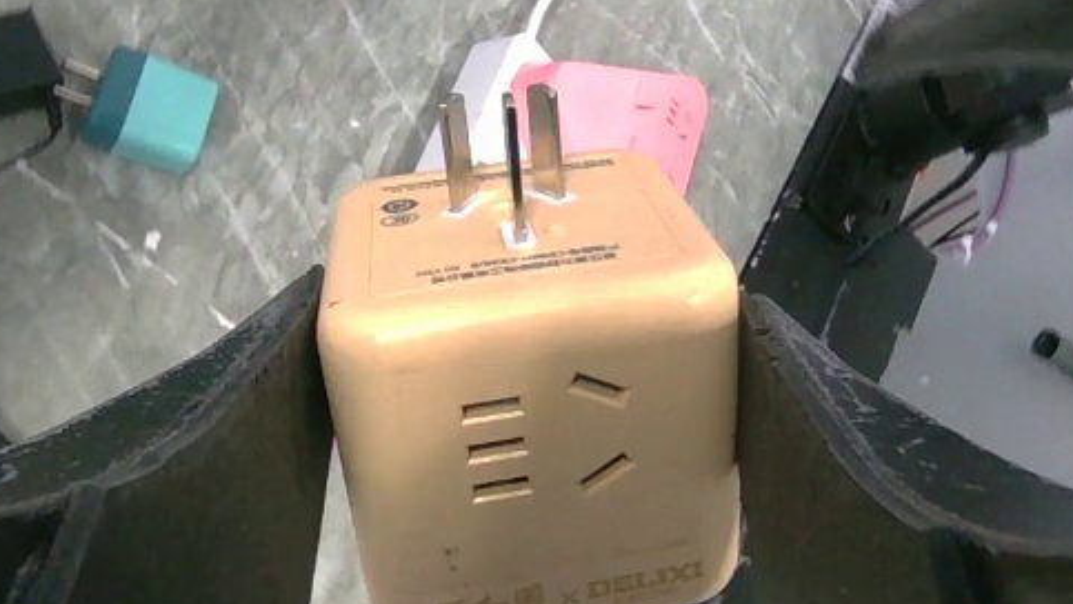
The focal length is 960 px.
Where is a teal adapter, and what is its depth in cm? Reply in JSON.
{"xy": [147, 105], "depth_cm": 39.9}
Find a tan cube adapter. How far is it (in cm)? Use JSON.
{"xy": [527, 309], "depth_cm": 12.2}
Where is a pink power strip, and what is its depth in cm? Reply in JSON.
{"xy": [632, 109], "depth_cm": 50.2}
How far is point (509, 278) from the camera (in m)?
0.127
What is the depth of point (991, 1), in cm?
17.2
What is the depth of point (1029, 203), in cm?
73.2
